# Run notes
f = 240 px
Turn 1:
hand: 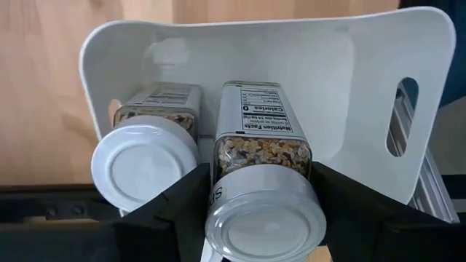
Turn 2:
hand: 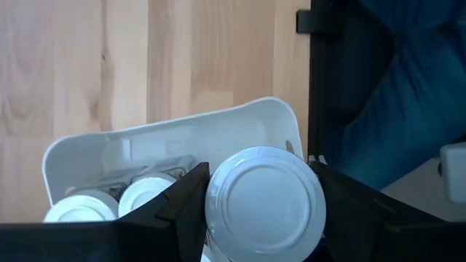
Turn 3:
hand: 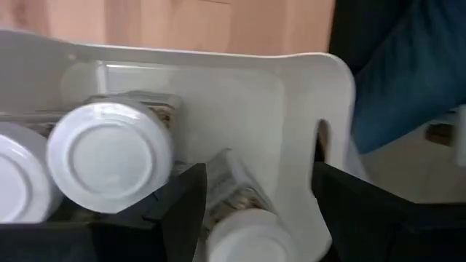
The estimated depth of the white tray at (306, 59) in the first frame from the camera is 7.8 inches.
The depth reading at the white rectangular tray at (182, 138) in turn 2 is 10.2 inches.
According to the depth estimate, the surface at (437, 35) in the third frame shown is 17.3 inches from the camera.
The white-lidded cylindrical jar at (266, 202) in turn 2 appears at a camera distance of 3.2 inches.
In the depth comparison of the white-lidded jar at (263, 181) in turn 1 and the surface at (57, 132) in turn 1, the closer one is the white-lidded jar at (263, 181) in turn 1.
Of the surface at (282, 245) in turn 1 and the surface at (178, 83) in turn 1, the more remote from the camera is the surface at (178, 83) in turn 1.
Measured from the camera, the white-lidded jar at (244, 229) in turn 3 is 3.8 inches away.
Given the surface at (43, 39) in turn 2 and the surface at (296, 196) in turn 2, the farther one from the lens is the surface at (43, 39) in turn 2.
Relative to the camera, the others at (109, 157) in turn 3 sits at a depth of 3.5 inches.
